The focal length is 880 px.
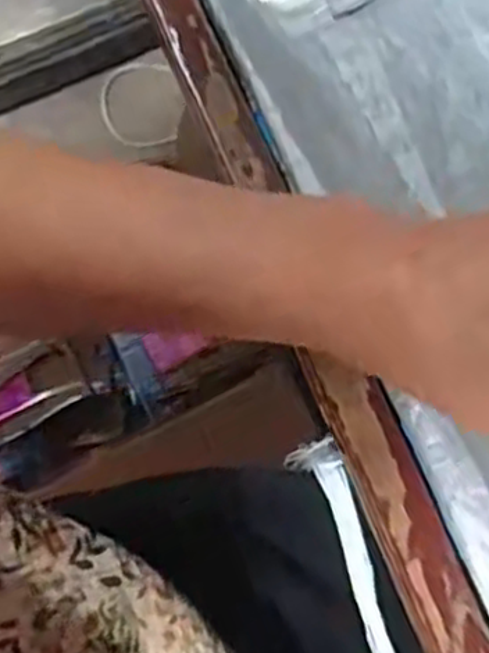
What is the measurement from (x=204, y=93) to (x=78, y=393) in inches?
23.14

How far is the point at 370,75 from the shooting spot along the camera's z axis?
0.367 m

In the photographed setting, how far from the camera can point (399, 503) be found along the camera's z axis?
29.7 cm

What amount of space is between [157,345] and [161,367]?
2.3cm

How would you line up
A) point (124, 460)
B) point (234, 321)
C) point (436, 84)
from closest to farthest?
1. point (234, 321)
2. point (436, 84)
3. point (124, 460)

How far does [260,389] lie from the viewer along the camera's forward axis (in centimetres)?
90.4

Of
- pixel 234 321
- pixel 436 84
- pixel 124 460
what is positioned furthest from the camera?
pixel 124 460

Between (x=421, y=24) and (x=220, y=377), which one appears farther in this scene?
(x=220, y=377)

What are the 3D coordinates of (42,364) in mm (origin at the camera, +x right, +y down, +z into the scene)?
(-202, 36, 917)

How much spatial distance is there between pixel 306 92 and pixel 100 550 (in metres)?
0.197

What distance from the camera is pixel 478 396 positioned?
24.3cm

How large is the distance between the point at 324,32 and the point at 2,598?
25.6 cm

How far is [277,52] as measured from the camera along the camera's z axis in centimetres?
37.1

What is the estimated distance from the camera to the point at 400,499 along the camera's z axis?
29.7cm

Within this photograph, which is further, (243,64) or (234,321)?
(243,64)

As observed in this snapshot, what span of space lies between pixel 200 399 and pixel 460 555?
0.627m

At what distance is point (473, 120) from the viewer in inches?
13.95

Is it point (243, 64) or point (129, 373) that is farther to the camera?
point (129, 373)

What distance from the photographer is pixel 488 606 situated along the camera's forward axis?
0.285 m

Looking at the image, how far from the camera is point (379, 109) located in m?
0.360

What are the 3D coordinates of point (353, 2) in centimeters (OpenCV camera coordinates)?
(4.9, -14.6, 38.1)

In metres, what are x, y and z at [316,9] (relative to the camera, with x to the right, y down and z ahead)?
(0.032, -0.142, 0.381)

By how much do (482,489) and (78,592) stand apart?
149 millimetres
